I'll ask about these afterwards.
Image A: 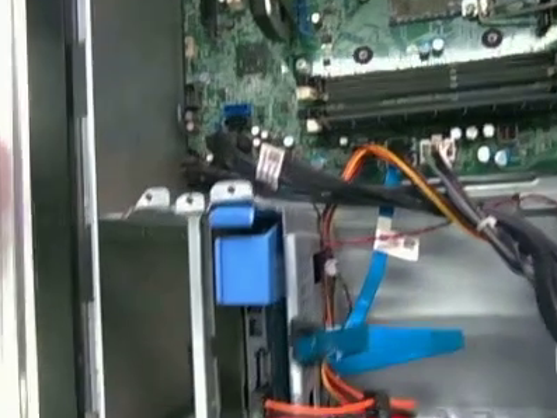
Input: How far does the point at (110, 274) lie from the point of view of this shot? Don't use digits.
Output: twenty-seven centimetres
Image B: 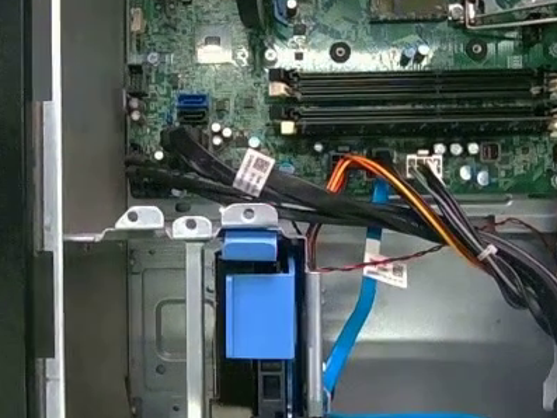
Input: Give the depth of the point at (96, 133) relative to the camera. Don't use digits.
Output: twenty-four centimetres
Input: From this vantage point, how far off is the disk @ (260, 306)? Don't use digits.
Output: seventeen centimetres
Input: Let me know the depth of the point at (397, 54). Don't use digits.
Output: thirty-one centimetres
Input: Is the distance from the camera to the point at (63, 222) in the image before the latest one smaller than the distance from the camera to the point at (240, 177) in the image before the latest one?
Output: yes
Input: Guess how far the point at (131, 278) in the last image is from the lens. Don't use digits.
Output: thirty-two centimetres
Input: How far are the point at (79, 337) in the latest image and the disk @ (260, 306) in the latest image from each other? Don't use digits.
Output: ten centimetres
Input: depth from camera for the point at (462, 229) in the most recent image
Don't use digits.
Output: twenty-six centimetres
